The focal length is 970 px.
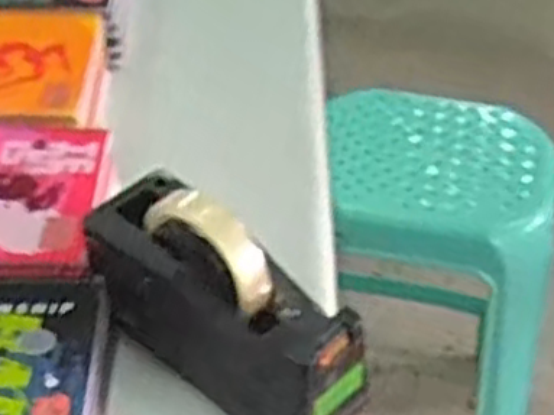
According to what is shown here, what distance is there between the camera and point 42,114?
0.761 meters

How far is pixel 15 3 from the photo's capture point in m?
0.863

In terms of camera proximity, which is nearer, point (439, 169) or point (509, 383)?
point (439, 169)

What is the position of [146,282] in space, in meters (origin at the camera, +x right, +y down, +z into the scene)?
(-0.082, 0.048, 0.608)

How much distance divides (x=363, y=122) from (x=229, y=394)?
63.6 centimetres

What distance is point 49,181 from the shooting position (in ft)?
2.318

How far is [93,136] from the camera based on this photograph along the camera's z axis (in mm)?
738

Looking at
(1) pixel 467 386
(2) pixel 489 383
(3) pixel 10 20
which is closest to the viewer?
(3) pixel 10 20

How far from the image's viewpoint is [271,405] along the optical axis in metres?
0.601

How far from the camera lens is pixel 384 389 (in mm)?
1562

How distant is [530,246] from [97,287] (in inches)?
24.94

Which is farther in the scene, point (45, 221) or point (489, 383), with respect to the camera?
point (489, 383)

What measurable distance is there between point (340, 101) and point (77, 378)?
2.255 feet

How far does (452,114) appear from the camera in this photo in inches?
47.52

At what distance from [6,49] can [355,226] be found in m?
0.456

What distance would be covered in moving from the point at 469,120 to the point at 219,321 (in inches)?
26.64

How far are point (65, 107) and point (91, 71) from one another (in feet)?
0.182

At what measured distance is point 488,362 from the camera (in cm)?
121.0

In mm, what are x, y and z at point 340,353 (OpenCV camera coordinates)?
(37, 86, 562)

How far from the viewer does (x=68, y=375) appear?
1.913 feet

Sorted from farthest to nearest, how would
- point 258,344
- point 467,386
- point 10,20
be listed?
point 467,386
point 10,20
point 258,344

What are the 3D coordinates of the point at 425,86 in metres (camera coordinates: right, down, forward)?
(0.330, -0.268, 2.171)

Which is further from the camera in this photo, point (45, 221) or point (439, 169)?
point (439, 169)
